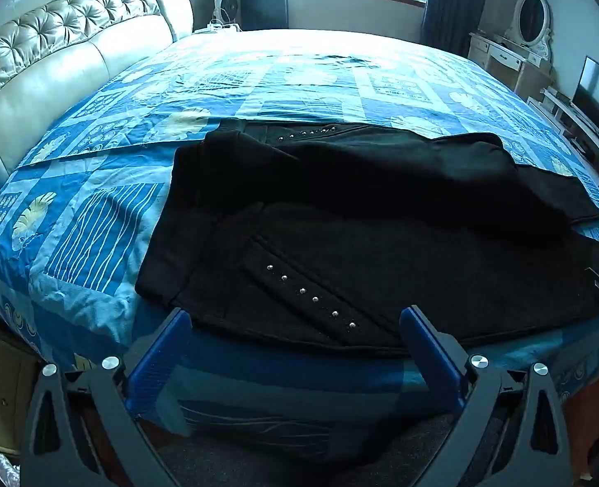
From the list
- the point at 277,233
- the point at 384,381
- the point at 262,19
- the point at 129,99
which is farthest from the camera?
the point at 262,19

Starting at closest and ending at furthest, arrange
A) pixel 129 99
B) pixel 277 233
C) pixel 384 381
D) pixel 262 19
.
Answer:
pixel 384 381, pixel 277 233, pixel 129 99, pixel 262 19

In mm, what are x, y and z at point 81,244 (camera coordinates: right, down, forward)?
(-297, 4, 254)

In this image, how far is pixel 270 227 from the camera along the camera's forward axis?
0.261 metres

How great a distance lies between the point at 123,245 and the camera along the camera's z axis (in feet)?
0.849

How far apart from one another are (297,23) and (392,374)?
3221mm

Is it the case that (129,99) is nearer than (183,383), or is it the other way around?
(183,383)

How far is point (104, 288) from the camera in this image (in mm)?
225

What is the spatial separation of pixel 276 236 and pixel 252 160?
87mm

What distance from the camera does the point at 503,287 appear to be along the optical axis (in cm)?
21.8

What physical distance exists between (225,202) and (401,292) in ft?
0.682

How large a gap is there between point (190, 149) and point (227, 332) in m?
0.213

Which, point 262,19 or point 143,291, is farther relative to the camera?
point 262,19

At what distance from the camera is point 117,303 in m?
0.218

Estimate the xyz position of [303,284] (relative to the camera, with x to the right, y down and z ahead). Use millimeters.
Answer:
(4, 37, 229)

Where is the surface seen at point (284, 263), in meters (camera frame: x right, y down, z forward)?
(-0.014, 0.019, 0.239)

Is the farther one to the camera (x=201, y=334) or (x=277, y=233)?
(x=277, y=233)

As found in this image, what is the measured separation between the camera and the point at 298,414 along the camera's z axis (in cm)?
19.3

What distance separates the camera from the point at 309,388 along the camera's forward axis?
0.196 metres

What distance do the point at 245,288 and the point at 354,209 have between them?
0.142 meters

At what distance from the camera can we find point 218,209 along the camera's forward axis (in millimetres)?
274

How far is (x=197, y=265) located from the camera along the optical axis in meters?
0.237

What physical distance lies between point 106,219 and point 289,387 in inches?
12.44
